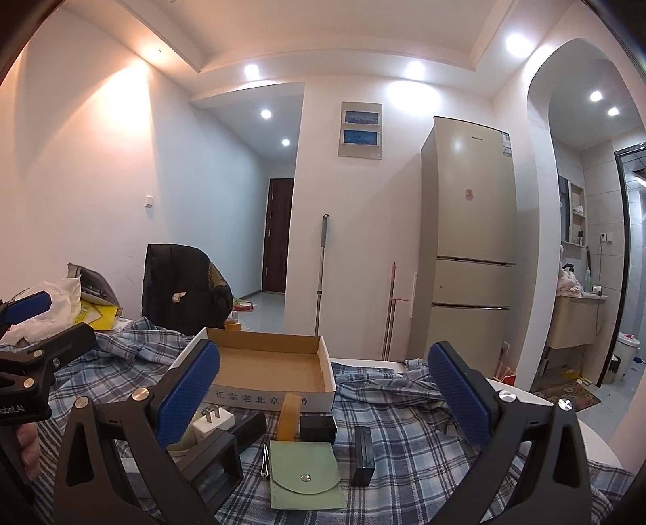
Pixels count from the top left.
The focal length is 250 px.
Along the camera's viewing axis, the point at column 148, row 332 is 40.7 cm out.
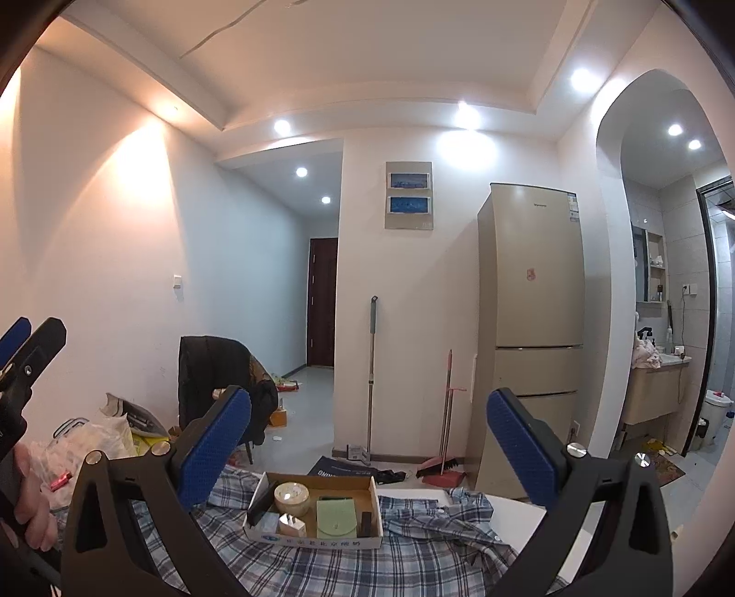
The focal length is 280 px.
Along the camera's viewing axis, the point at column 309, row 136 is 194.9 cm out.
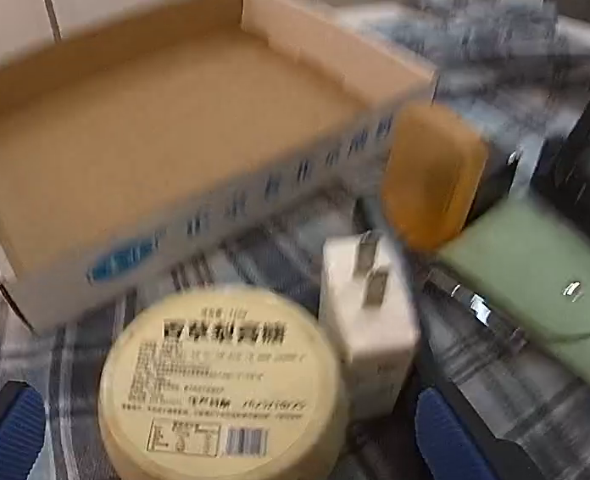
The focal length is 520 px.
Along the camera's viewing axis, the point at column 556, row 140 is 24.8 cm out.
